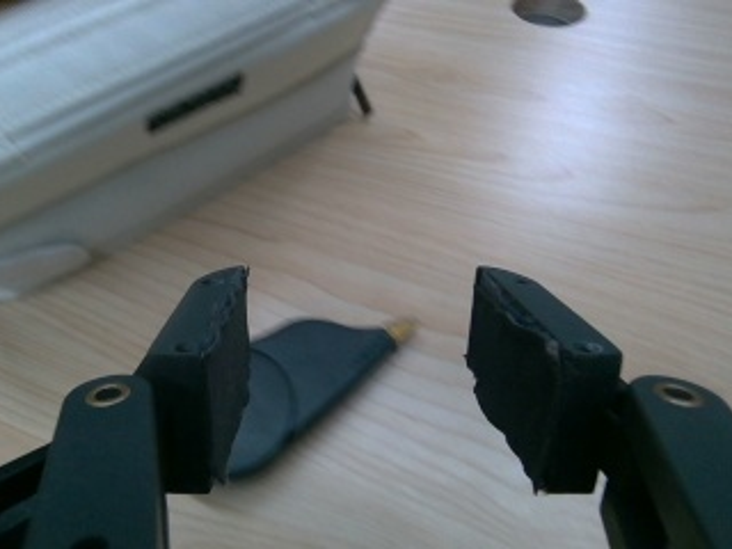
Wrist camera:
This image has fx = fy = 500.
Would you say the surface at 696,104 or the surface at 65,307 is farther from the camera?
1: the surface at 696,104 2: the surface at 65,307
1
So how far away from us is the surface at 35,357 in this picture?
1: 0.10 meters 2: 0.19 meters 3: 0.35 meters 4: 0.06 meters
2
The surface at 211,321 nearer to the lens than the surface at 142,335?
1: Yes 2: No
1
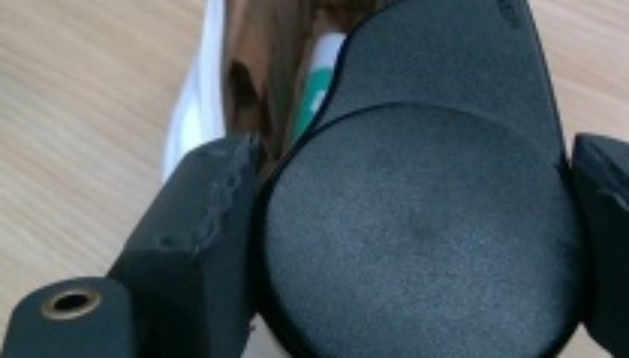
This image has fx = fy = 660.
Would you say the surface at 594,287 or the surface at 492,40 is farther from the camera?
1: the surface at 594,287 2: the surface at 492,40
2
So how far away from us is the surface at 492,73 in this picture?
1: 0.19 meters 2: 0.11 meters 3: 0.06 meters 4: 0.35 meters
2
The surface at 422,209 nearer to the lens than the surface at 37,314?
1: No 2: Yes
1
